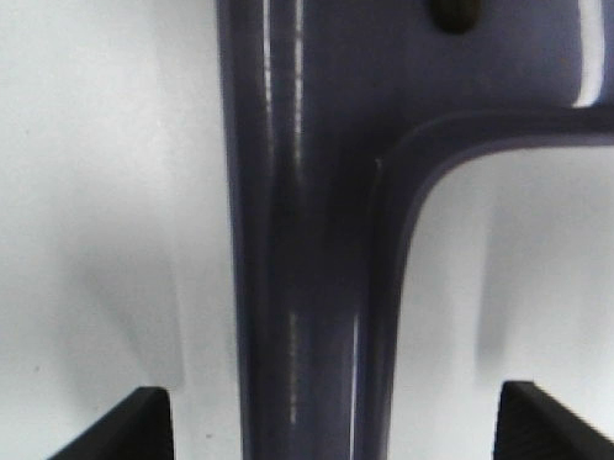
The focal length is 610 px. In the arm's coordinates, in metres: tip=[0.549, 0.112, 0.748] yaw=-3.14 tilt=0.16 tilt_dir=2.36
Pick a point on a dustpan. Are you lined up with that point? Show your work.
Dustpan: at (308, 308)
Going straight down, the gripper lands at: (320, 368)
Offset right in the image: about -0.003 m
Offset up in the image: about 0.014 m
Image right, in the arm's axes = (cos(yaw), sin(yaw)) = (cos(-3.14), sin(-3.14)) = (-1.000, -0.002)
Image up, in the arm's axes = (-sin(yaw), cos(yaw)) = (0.002, -1.000)
Move = offset right * image right + offset up * image up = -0.003 * (-1.000, -0.002) + 0.014 * (0.002, -1.000) = (0.003, -0.014) m
New position = tip + move = (0.549, 0.112) + (0.003, -0.014) = (0.552, 0.098) m
Distance to move = sqrt(0.003^2 + (-0.014)^2) = 0.014 m
Lined up (within 0.02 m)? 0.014 < 0.02, so yes
